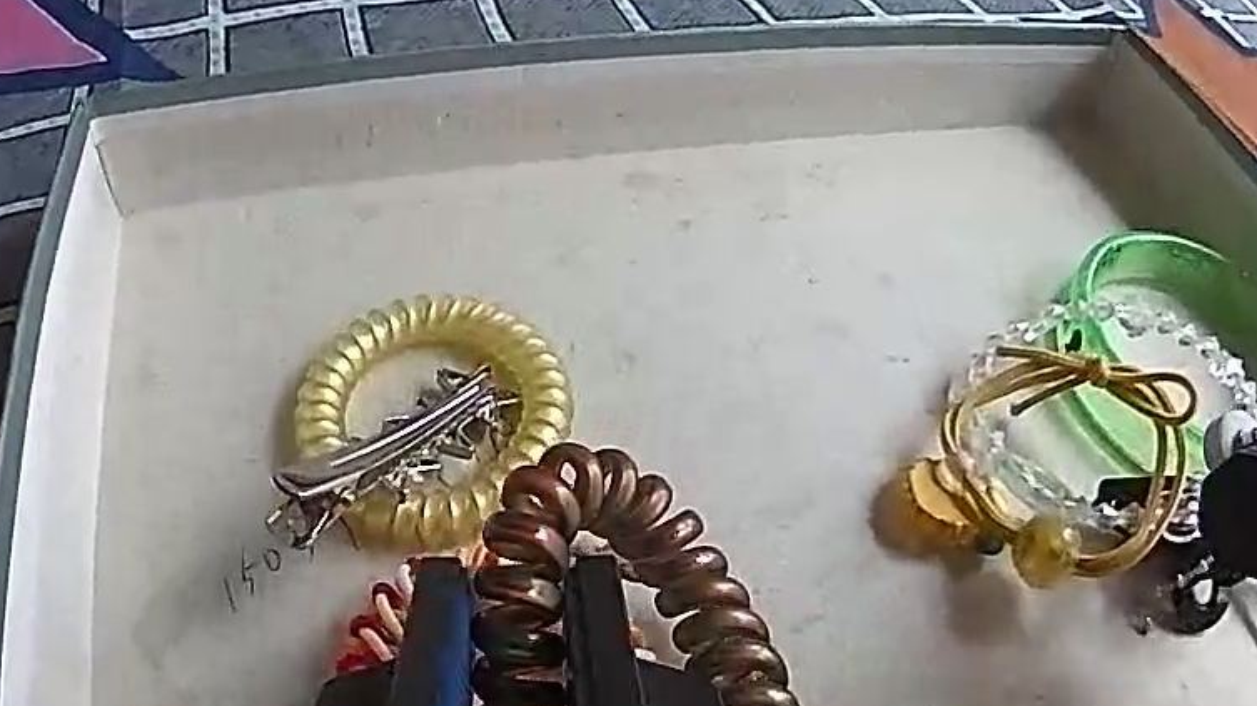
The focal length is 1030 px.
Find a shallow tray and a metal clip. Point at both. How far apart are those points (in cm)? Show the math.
Shallow tray: at (763, 247), depth ≈ 23.5 cm
Metal clip: at (458, 414), depth ≈ 19.0 cm
Gap in the image plane ≈ 7.6 cm
Depth gap = 23.5 - 19.0 = 4.5 cm
Distance = √(gap in the image plane² + depth gap²) = √(7.6² + 4.5²) = 8.8 cm
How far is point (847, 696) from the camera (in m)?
0.16
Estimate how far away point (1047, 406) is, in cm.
20.2
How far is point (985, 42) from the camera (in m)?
0.26
